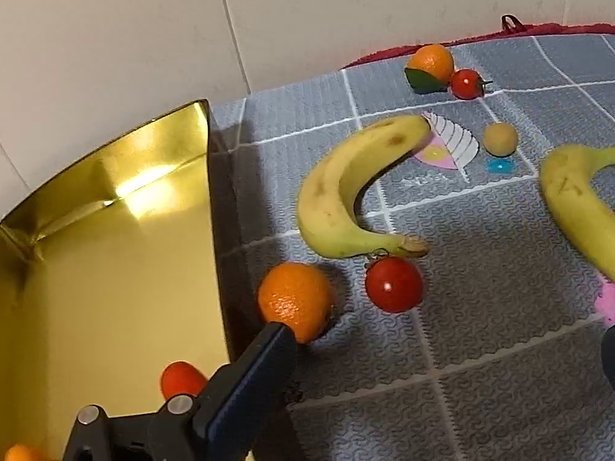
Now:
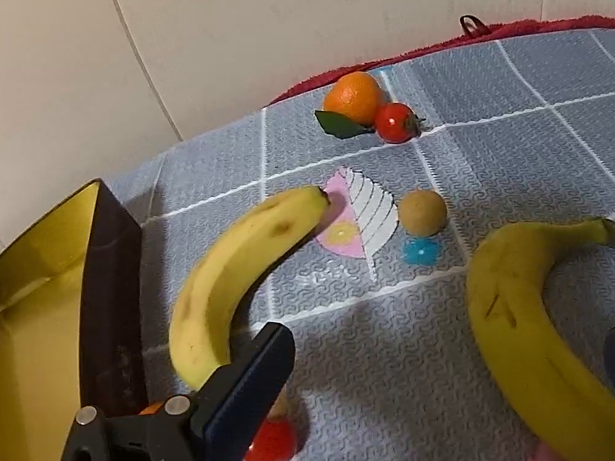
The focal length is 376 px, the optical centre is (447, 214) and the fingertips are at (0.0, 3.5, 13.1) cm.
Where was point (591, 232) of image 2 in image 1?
out of view
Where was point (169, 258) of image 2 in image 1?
[268, 172]
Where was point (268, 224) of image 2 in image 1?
[386, 135]
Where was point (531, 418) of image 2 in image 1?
[601, 253]
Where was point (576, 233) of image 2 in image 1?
[609, 154]
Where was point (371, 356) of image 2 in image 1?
[474, 229]
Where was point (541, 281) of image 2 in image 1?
[590, 180]
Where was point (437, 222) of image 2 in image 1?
[512, 146]
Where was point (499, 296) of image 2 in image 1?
[567, 179]
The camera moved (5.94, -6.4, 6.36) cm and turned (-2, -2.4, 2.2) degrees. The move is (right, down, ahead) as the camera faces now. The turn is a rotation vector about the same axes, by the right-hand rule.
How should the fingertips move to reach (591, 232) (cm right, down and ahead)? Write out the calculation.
Same point in image 1: out of view, so can't triangulate
Depth ≈ 17.9 cm
Right of the camera ≈ 7.2 cm
Down from the camera ≈ 0.9 cm
From the fingertips = (right, down, depth) − fingertips = (7.2, 0.9, 17.9) − (0.0, 3.5, 13.1) = (7.2, -2.6, 4.8) cm
Between the fingers? no
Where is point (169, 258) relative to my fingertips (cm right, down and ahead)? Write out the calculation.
Same point in image 1: (268, 172)
Lens distortion: too large to triangulate
Depth ≈ 19.7 cm
Right of the camera ≈ -18.3 cm
Down from the camera ≈ 2.9 cm
From the fingertips = (right, down, depth) − fingertips = (-18.3, 2.9, 19.7) − (0.0, 3.5, 13.1) = (-18.3, -0.6, 6.6) cm
Between the fingers? no
